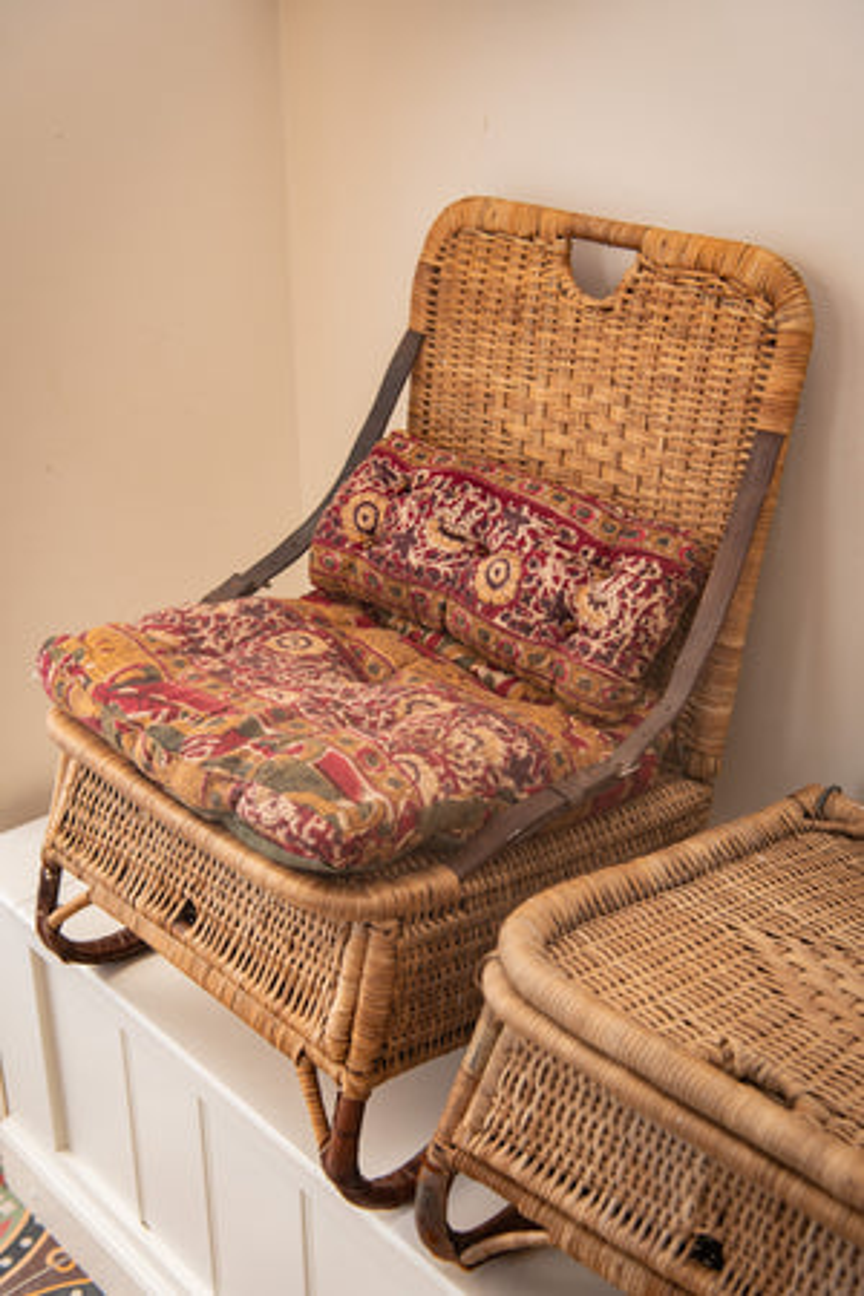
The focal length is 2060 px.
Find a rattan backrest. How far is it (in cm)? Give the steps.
Position in the image: (612, 378)
Opposite edges: (456, 205), (761, 551)
Apparent size = √((761 - 456)² + (551 - 205)²) = 461 px
Real size ≈ 41.2 cm
Distance = focal length × real size / apparent size = 2060 × 41.2 / 461 = 184.1 cm
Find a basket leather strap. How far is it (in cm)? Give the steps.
Position in the image: (675, 686)
Opposite edges: (462, 876), (779, 439)
Apparent size = √((779 - 462)² + (876 - 439)²) = 540 px
Real size ≈ 44.1 cm
Distance = focal length × real size / apparent size = 2060 × 44.1 / 540 = 168.2 cm
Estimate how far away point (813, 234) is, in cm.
175.3
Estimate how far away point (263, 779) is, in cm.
153.2
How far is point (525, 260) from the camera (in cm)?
189.1
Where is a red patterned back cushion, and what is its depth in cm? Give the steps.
Position in the image: (511, 568)
Opposite edges: (332, 502), (672, 629)
Apparent size = √((672 - 332)² + (629 - 502)²) = 363 px
Real size ≈ 31.5 cm
Distance = focal length × real size / apparent size = 2060 × 31.5 / 363 = 178.8 cm
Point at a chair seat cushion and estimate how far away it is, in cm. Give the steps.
Position in the image: (318, 727)
Opposite edges: (41, 675), (652, 773)
Apparent size = √((652 - 41)² + (773 - 675)²) = 619 px
Real size ≈ 49.2 cm
Distance = focal length × real size / apparent size = 2060 × 49.2 / 619 = 163.7 cm
